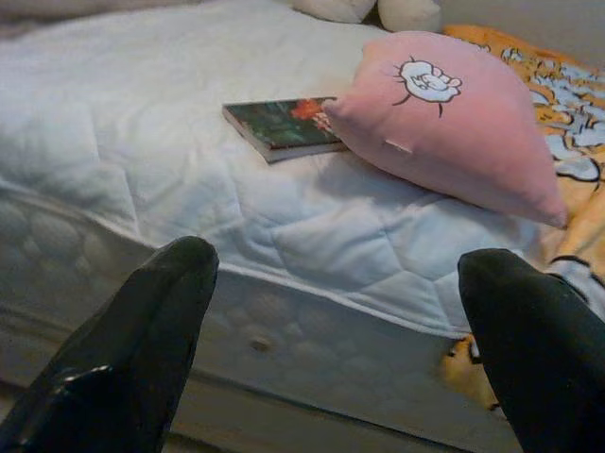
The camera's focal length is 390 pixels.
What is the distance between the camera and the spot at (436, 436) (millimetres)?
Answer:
502 millimetres
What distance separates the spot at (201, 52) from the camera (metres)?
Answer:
0.720 metres
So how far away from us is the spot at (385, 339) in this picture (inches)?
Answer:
16.3 inches
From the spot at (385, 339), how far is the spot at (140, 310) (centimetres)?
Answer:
38.1 centimetres
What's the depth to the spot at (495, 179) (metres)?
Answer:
0.378 metres
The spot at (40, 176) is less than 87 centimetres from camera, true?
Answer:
Yes
